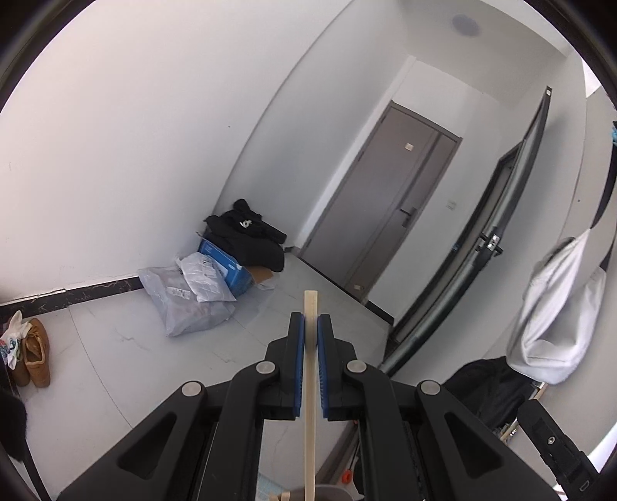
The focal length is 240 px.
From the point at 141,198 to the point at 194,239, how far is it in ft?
1.38

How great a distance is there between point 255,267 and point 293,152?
793 mm

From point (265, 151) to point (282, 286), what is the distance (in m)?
0.99

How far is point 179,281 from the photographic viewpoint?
3.220 ft

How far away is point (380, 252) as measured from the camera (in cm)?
223.3

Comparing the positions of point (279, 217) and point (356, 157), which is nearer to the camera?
point (279, 217)

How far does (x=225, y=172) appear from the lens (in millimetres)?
1023

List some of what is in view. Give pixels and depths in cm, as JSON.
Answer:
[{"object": "black garment", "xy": [245, 239], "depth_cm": 108.1}, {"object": "blue cardboard box", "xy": [228, 269], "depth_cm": 115.9}, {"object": "pale grey tiled floor", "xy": [115, 347], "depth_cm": 61.4}, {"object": "dark door leaf", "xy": [497, 246], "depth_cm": 65.0}]

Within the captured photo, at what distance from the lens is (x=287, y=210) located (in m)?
1.91

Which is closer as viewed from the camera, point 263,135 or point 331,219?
point 263,135

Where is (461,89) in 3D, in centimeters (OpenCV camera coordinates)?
(162.7, -183.8, 160.2)

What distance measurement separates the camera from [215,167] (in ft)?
3.11

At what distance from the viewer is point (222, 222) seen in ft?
3.52

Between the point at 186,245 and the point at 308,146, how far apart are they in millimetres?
1053

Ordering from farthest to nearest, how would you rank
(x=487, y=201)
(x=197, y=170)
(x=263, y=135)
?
(x=487, y=201), (x=263, y=135), (x=197, y=170)

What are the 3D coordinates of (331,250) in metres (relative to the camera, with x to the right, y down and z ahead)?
(0.240, -0.127, 2.424)

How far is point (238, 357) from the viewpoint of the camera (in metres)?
0.96

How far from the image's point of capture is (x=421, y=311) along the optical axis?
1729 millimetres
